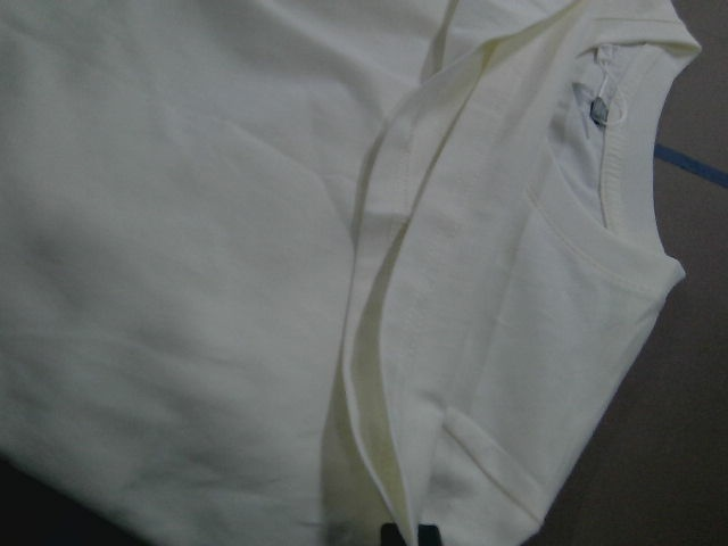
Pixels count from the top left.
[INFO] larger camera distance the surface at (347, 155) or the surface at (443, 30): The surface at (443, 30)
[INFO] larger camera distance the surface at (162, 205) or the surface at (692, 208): The surface at (692, 208)
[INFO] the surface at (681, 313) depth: 236 millimeters
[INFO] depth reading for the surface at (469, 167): 237 millimeters
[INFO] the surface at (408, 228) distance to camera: 220 millimeters
